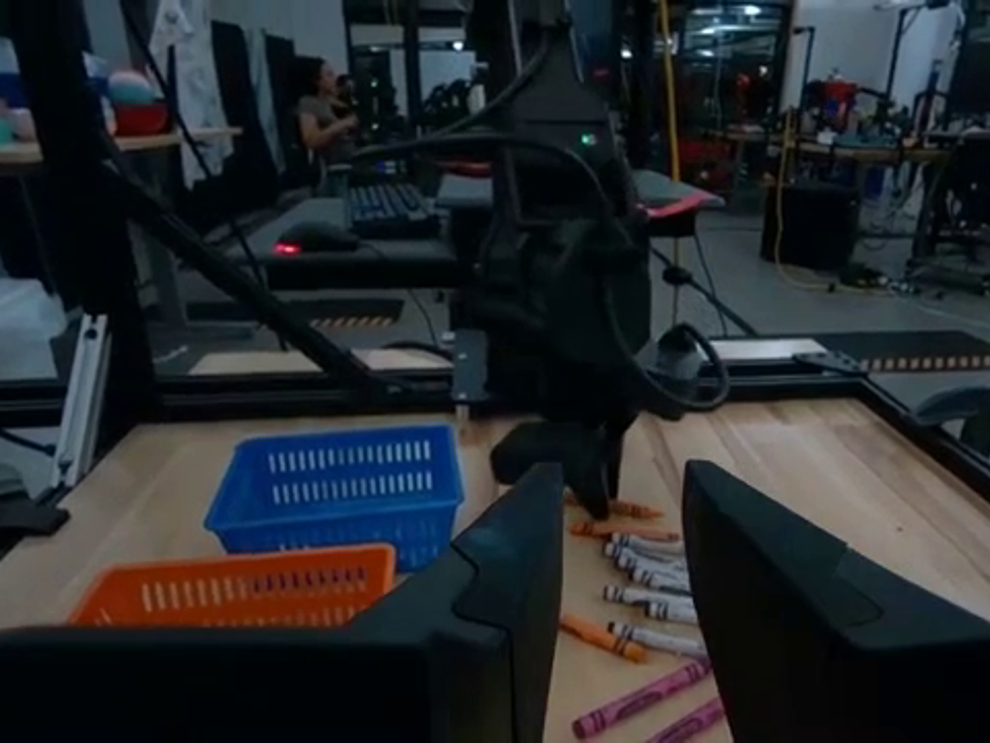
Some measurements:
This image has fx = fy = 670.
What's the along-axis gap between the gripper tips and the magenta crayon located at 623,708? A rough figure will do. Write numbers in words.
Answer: sixteen centimetres
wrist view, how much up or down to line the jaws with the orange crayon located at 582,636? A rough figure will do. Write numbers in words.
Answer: twenty-two centimetres down
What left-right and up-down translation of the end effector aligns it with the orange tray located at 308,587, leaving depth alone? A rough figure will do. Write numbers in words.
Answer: fifteen centimetres to the left; nineteen centimetres down
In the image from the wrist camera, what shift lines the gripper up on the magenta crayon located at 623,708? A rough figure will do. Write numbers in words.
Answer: two centimetres to the right; twenty-two centimetres down
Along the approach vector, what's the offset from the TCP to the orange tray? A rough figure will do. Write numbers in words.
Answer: twenty-one centimetres
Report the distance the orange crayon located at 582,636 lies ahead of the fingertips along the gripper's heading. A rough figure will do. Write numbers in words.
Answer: twenty-one centimetres
